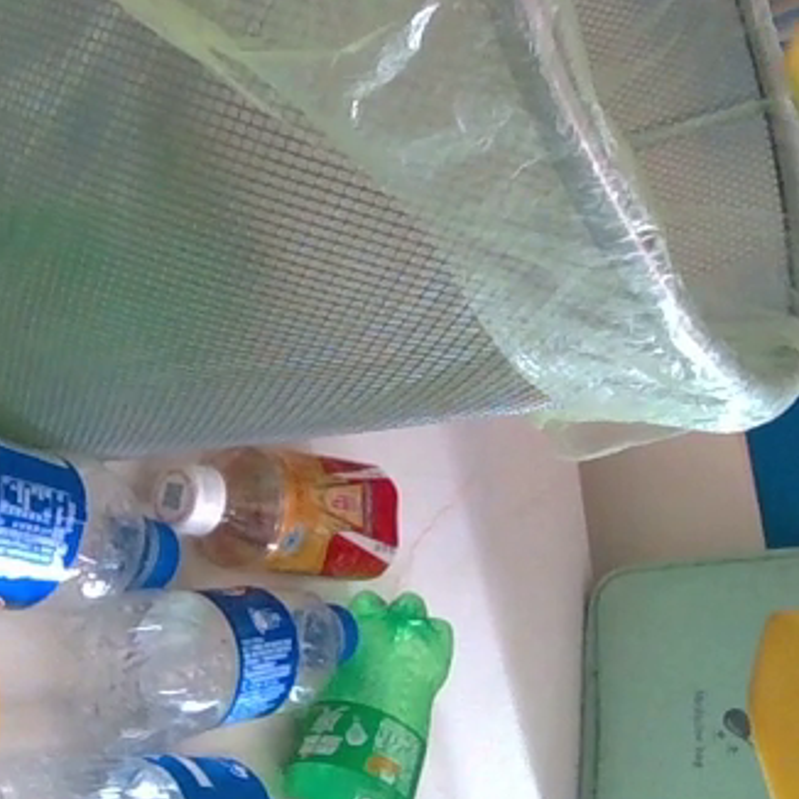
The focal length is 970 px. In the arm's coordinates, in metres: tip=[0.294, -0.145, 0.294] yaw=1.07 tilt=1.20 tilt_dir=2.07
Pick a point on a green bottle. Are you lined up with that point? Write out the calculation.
Green bottle: at (356, 765)
Going straight down, the gripper lands: left of the picture
Error right in the picture ≈ 0.306 m
Error up in the picture ≈ -0.008 m
Picture right, in the arm's axes = (cos(yaw), sin(yaw)) = (cos(1.07), sin(1.07)) = (0.480, 0.877)
Picture up, in the arm's axes = (-sin(yaw), cos(yaw)) = (-0.877, 0.480)
Move = error right * picture right + error up * picture up = 0.306 * (0.480, 0.877) + (-0.008) * (-0.877, 0.480) = (0.154, 0.265) m
New position = tip + move = (0.294, -0.145) + (0.154, 0.265) = (0.448, 0.120) m
Length of the move = sqrt(0.154^2 + 0.265^2) = 0.306 m
Lined up (within 0.02 m)? 0.306 >= 0.02, so no
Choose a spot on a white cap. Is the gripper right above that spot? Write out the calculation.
White cap: at (192, 491)
Going straight down, the gripper lands: left of the picture
Error right in the picture ≈ 0.202 m
Error up in the picture ≈ 0.098 m
Picture right, in the arm's axes = (cos(yaw), sin(yaw)) = (cos(1.07), sin(1.07)) = (0.480, 0.877)
Picture up, in the arm's axes = (-sin(yaw), cos(yaw)) = (-0.877, 0.480)
Move = error right * picture right + error up * picture up = 0.202 * (0.480, 0.877) + 0.098 * (-0.877, 0.480) = (0.011, 0.224) m
New position = tip + move = (0.294, -0.145) + (0.011, 0.224) = (0.305, 0.079) m
Length of the move = sqrt(0.011^2 + 0.224^2) = 0.224 m
Lined up (within 0.02 m)? 0.224 >= 0.02, so no
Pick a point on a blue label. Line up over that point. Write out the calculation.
Blue label: at (23, 557)
Going straight down, the gripper lands: left of the picture
Error right in the picture ≈ 0.111 m
Error up in the picture ≈ 0.054 m
Picture right, in the arm's axes = (cos(yaw), sin(yaw)) = (cos(1.07), sin(1.07)) = (0.480, 0.877)
Picture up, in the arm's axes = (-sin(yaw), cos(yaw)) = (-0.877, 0.480)
Move = error right * picture right + error up * picture up = 0.111 * (0.480, 0.877) + 0.054 * (-0.877, 0.480) = (0.006, 0.123) m
New position = tip + move = (0.294, -0.145) + (0.006, 0.123) = (0.300, -0.022) m
Length of the move = sqrt(0.006^2 + 0.123^2) = 0.123 m
Lined up already (within 0.02 m)? 0.123 >= 0.02, so no
